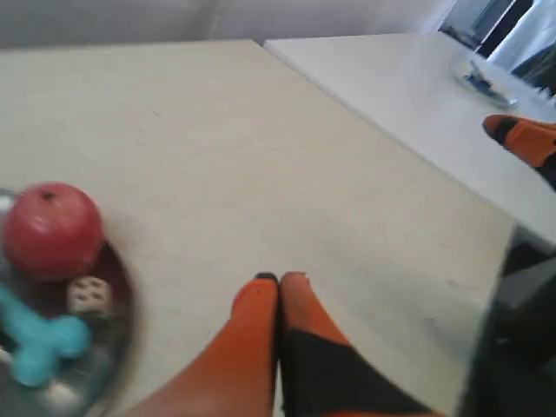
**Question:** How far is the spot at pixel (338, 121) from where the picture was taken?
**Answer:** Looks like 892mm.

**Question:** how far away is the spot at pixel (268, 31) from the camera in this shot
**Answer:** That's 1232mm.

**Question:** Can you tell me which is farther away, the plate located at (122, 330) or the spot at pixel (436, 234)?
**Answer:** The spot at pixel (436, 234), by depth.

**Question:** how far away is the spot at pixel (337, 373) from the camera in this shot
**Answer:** Roughly 71mm.

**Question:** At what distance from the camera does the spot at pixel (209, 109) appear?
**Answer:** The camera is 717mm from the spot at pixel (209, 109).

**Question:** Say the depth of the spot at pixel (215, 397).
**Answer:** About 62mm from the camera.

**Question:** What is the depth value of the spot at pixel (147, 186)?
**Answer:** Roughly 519mm.

